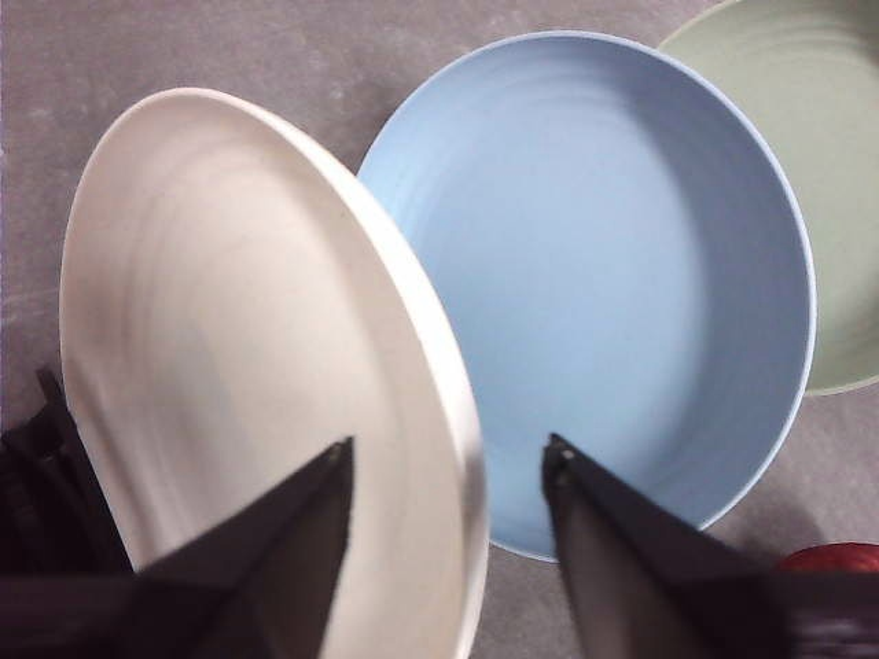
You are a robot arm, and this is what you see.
Prompt: Would the part of the plate @ <596, 216> be in the half of this photo touching the neighbouring image if the neighbour went on the left?
Response: No

Prompt: Does the plate @ <596, 216> come after or before the image centre in a left-to-right scan?
Response: After

